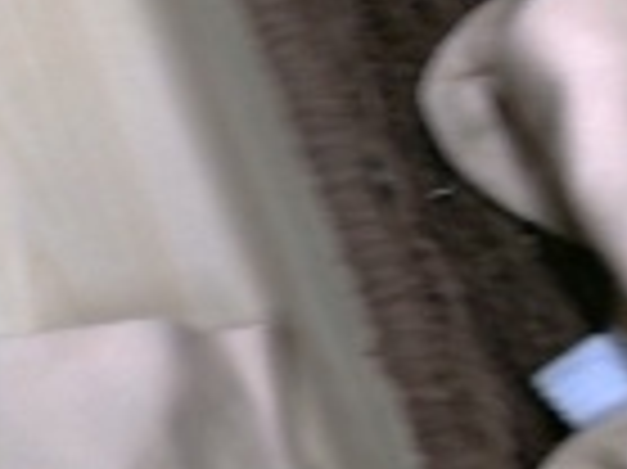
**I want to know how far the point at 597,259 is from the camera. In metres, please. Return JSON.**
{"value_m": 0.256}

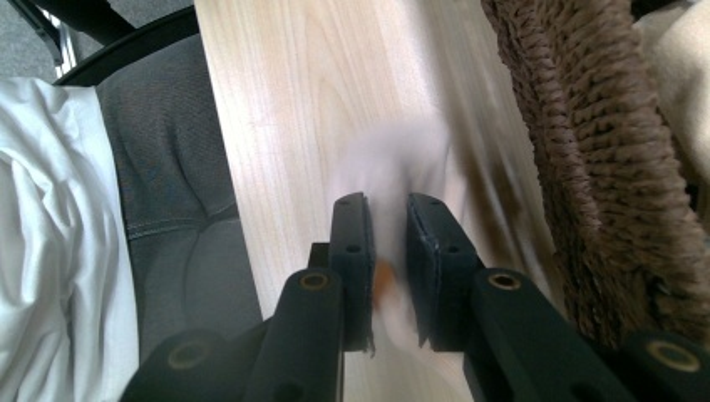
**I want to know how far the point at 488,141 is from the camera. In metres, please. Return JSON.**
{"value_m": 0.179}

